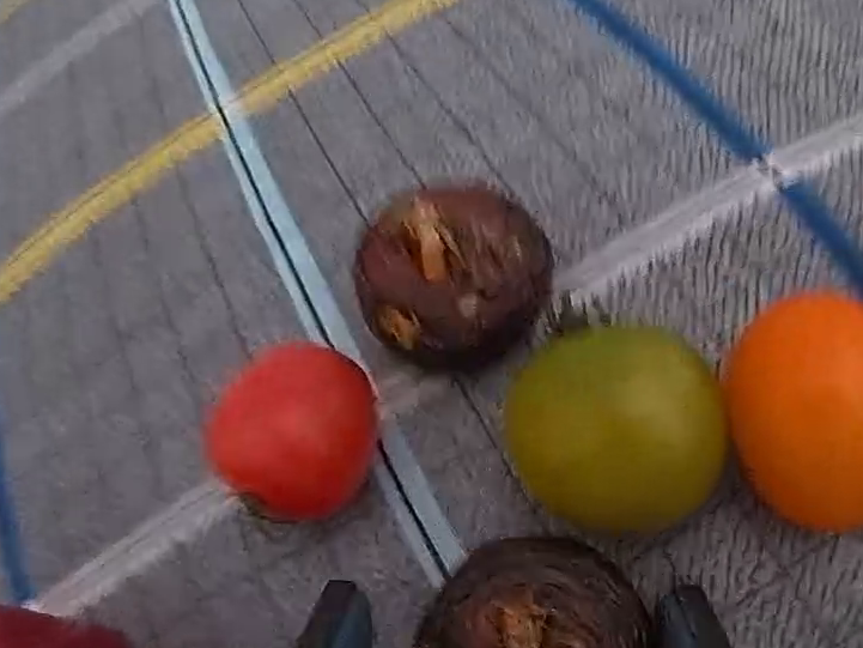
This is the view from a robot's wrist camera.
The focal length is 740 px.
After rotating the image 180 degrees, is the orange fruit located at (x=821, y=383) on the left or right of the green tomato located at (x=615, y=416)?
Left.
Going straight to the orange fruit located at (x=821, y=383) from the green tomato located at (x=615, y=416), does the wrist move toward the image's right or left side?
Right.
